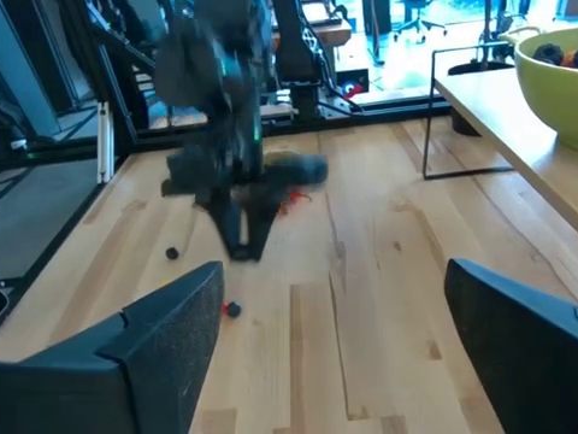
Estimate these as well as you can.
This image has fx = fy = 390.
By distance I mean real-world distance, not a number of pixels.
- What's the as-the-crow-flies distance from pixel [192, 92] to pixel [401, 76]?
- Roughly 305.1 centimetres in a straight line.
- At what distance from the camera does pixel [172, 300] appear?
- 8.0 centimetres or so.
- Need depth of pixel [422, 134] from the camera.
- That's 68.7 centimetres.
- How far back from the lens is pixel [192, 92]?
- 33.0 centimetres from the camera.
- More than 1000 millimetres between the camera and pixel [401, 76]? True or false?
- True
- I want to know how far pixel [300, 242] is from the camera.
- Approximately 48.0 centimetres.
